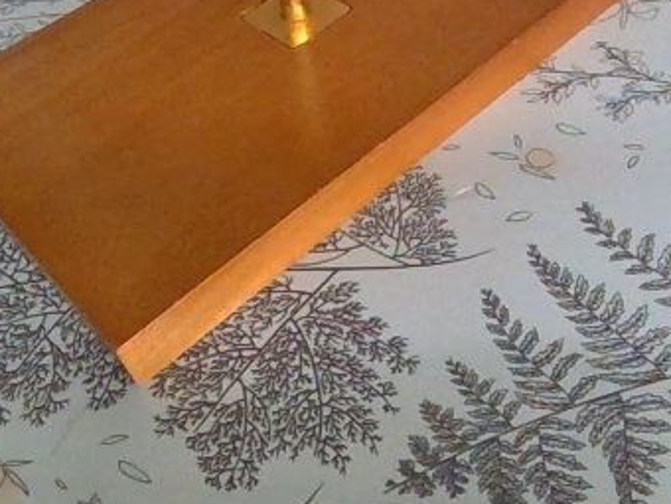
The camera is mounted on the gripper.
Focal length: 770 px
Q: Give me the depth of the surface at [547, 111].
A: 8.8 in
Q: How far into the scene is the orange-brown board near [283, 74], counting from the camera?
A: 8.9 in
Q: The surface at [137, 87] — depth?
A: 9.0 in
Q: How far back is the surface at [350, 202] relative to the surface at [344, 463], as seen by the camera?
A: 1.4 in
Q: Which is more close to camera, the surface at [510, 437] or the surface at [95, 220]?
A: the surface at [510, 437]
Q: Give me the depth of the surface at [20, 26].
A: 11.0 in
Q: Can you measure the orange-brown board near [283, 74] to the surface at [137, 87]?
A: 1.8 in
